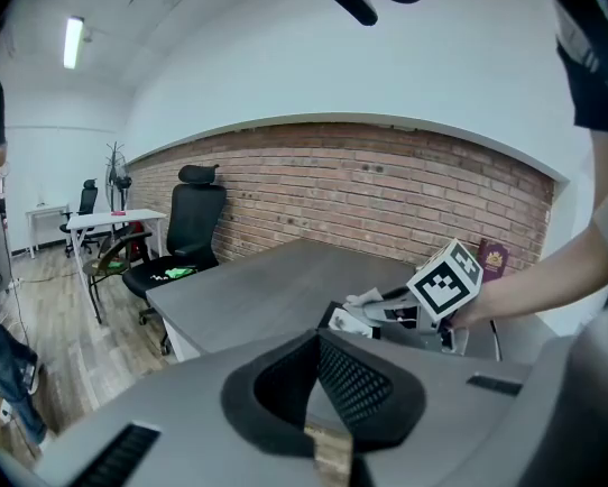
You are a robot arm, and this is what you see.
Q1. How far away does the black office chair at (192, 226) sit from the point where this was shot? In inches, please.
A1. 45.3 in

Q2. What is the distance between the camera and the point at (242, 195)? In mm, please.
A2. 1180 mm

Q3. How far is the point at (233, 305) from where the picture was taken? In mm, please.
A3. 340 mm

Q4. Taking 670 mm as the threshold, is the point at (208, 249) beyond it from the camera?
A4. yes

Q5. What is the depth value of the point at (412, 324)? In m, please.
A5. 0.237 m

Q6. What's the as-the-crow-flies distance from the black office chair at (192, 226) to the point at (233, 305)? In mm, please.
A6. 1092 mm

